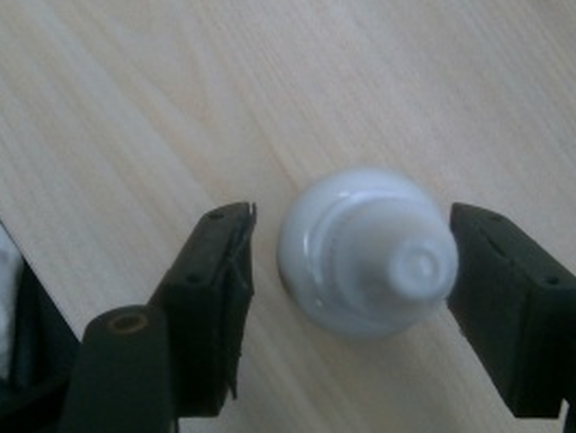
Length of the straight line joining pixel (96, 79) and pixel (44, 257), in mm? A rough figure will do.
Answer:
51 millimetres
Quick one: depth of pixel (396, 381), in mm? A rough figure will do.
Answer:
132 millimetres
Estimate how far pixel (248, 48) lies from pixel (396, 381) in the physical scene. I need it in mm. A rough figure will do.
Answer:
102 millimetres
